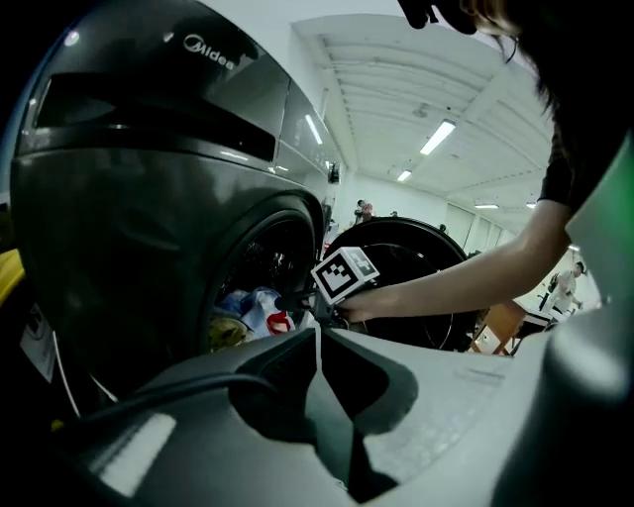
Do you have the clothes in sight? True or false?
true
